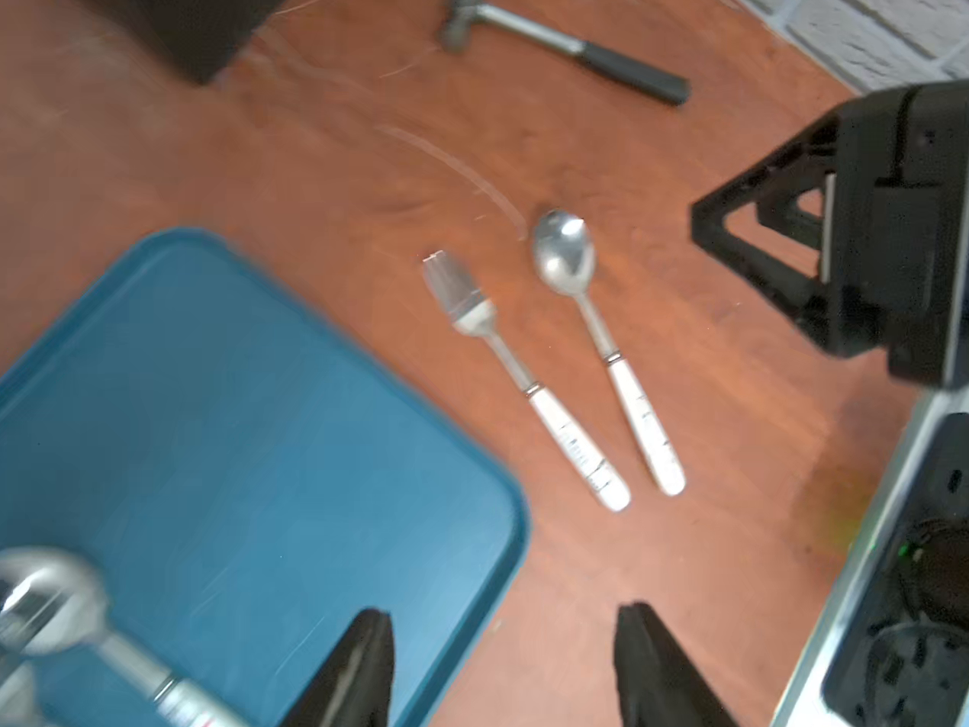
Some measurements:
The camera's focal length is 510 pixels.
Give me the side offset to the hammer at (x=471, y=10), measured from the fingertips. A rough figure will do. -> 3 cm left
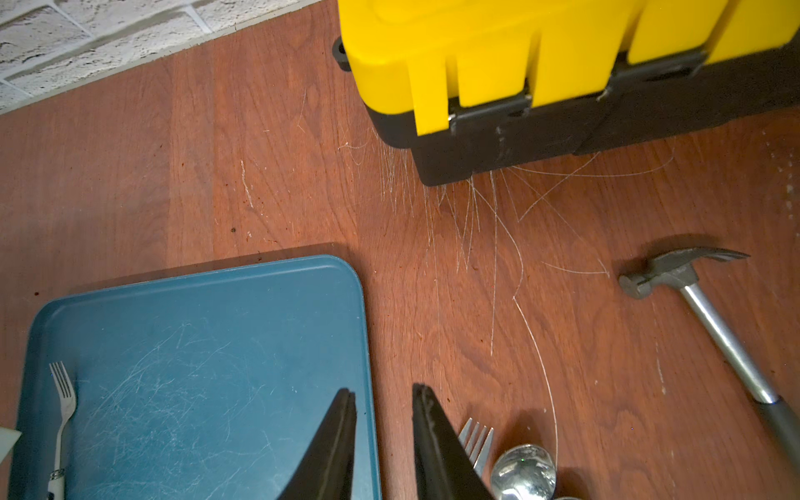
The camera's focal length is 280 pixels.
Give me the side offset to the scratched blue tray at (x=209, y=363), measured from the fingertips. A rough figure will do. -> 17 cm left
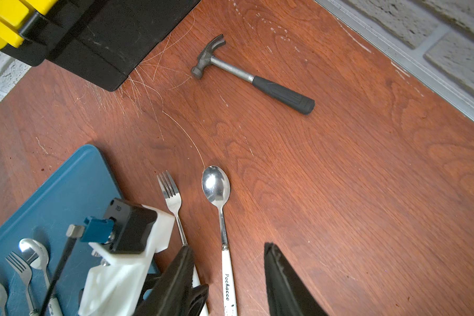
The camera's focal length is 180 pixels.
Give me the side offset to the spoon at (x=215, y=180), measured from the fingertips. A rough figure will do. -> 2 cm left
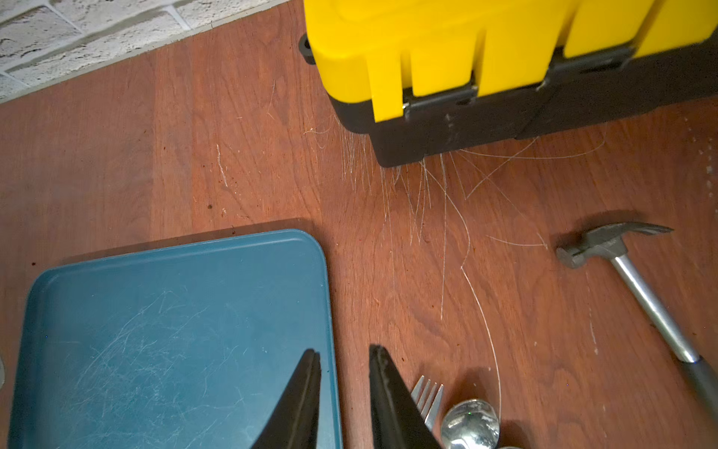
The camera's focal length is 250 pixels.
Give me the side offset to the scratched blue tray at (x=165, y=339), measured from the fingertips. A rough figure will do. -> 19 cm left
